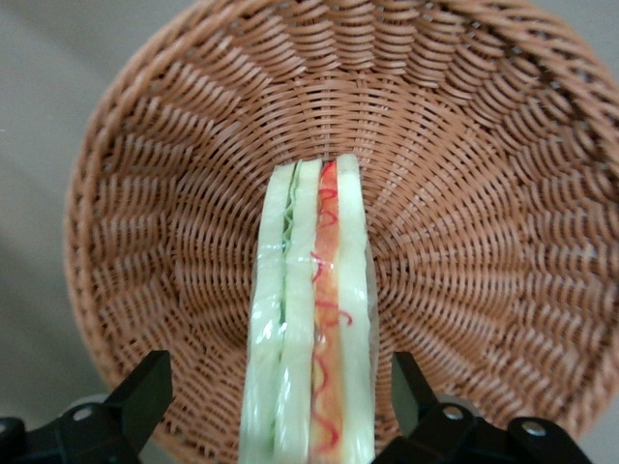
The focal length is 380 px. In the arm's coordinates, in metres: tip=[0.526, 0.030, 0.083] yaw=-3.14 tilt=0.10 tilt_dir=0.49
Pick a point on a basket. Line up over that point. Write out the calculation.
Basket: pixel (474, 108)
Where the gripper would land: (284, 357)
Gap right in the picture ≈ 0.093 m
Gap up in the picture ≈ 0.109 m
Picture right, in the arm's axes = (cos(yaw), sin(yaw)) = (cos(-3.14), sin(-3.14)) = (-1.000, -0.002)
Picture up, in the arm's axes = (-sin(yaw), cos(yaw)) = (0.002, -1.000)
Move = gap right × picture right + gap up × picture up = 0.093 × (-1.000, -0.002) + 0.109 × (0.002, -1.000) = (-0.093, -0.109) m
Target = tip + move = (0.526, 0.030) + (-0.093, -0.109) = (0.433, -0.079) m
Length of the move = √((-0.093)² + (-0.109)²) = 0.143 m
Lined up already (within 0.02 m)? 0.143 ≥ 0.02, so no
